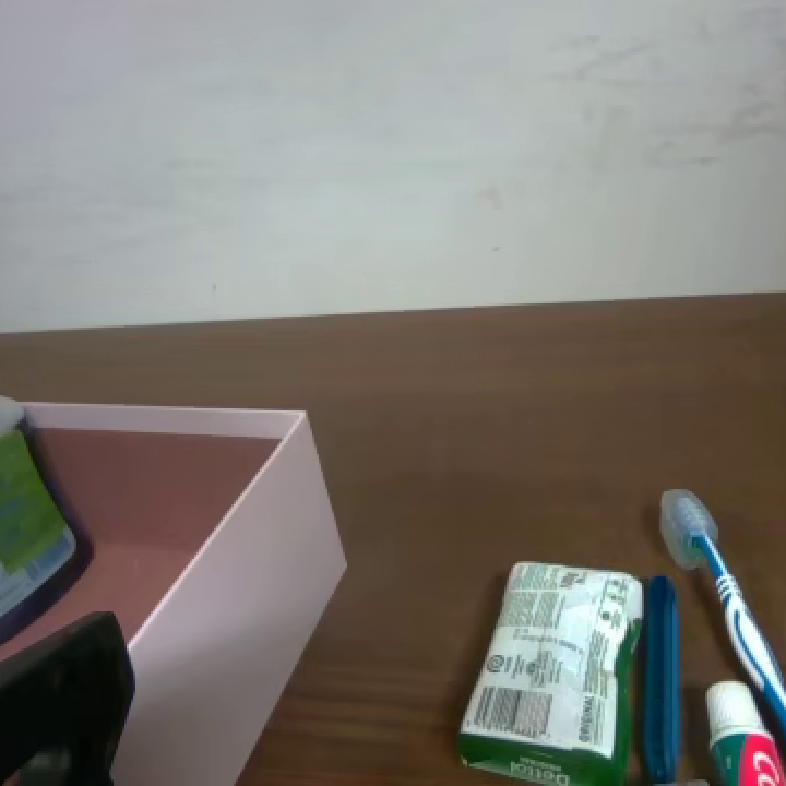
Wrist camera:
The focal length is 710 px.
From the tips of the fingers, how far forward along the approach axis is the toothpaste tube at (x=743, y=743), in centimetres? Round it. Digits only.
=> 9
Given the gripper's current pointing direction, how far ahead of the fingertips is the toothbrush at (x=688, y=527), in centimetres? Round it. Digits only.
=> 20
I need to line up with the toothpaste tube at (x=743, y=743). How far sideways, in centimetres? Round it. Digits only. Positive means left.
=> -9
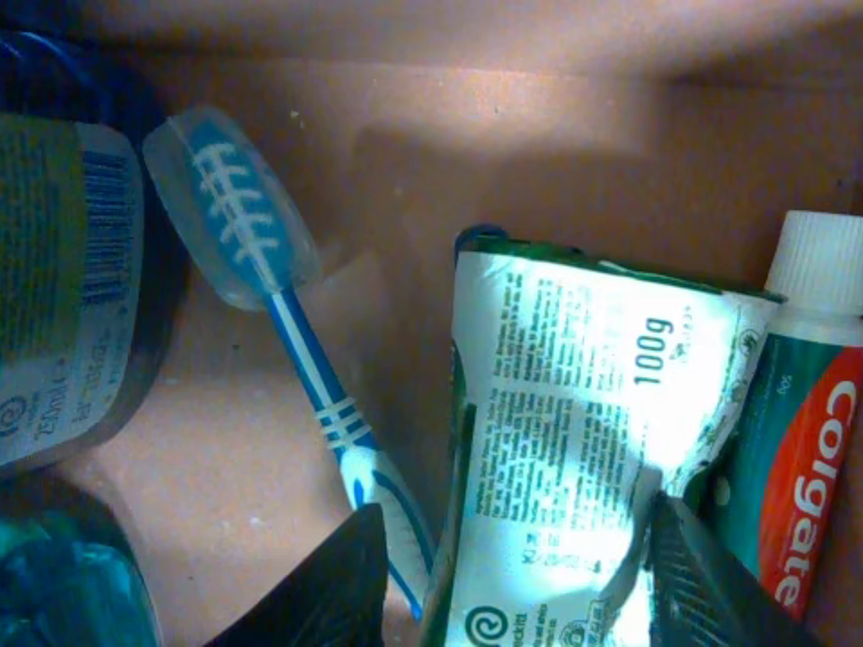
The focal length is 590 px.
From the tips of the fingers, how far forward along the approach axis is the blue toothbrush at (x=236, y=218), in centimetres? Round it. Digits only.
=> 3
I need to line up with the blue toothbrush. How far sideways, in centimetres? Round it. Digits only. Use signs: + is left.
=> 5
